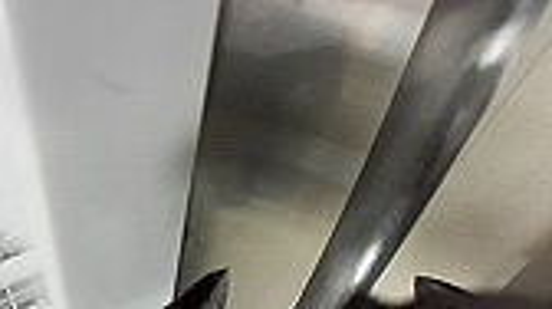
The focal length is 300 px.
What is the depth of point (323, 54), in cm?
11.6
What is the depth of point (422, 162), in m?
0.140
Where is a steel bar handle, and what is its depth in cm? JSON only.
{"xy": [412, 149], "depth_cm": 13.9}
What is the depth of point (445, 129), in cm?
13.2
